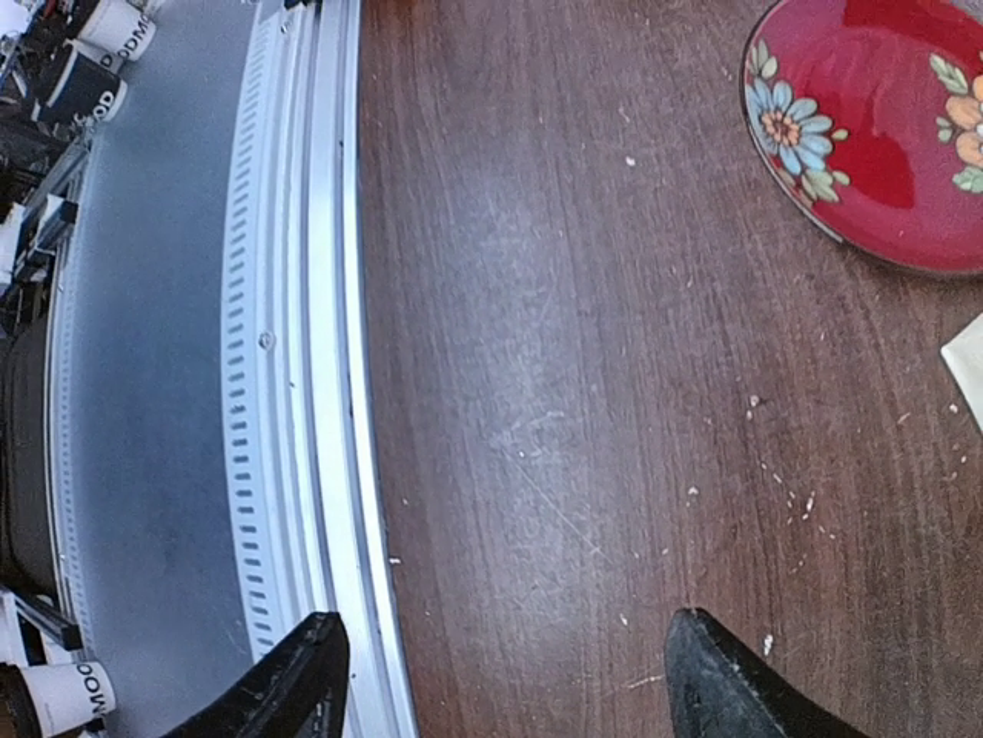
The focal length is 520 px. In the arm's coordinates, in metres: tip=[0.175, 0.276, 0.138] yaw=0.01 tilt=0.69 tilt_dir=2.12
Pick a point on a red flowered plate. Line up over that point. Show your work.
Red flowered plate: pixel (865, 88)
Going straight down, the gripper lands at: (625, 538)
Offset right in the picture ~ 0.134 m
Offset up in the picture ~ 0.188 m
Picture right, in the arm's axes = (cos(yaw), sin(yaw)) = (cos(0.01), sin(0.01)) = (1.000, 0.010)
Picture up, in the arm's axes = (-sin(yaw), cos(yaw)) = (-0.010, 1.000)
Move = offset right * picture right + offset up * picture up = 0.134 * (1.000, 0.010) + 0.188 * (-0.010, 1.000) = (0.132, 0.189) m
New position = tip + move = (0.175, 0.276) + (0.132, 0.189) = (0.307, 0.465) m
Length of the move = sqrt(0.132**2 + 0.189**2) = 0.231 m
Lined up already (within 0.02 m)? 0.231 >= 0.02, so no
